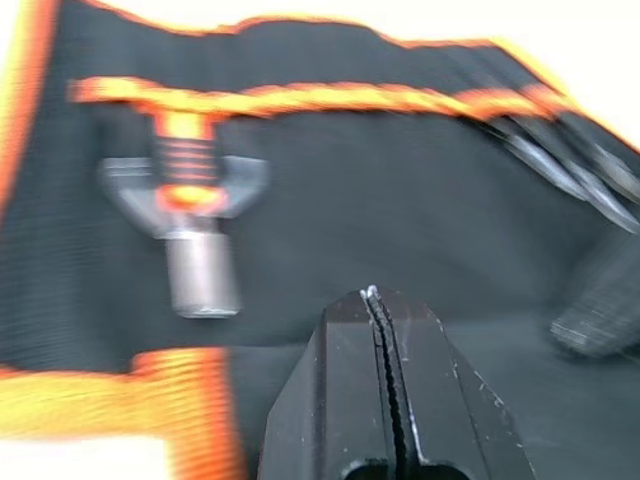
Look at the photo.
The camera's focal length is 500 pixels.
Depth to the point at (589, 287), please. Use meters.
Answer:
0.114 m.
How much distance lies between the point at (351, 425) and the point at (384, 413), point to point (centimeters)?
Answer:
0.5 cm.
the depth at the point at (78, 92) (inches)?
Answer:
5.9 in.
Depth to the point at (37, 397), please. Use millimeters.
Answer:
85 mm.
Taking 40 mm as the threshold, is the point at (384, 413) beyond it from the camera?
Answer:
Yes.
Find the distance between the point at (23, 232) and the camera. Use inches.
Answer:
4.3 in.
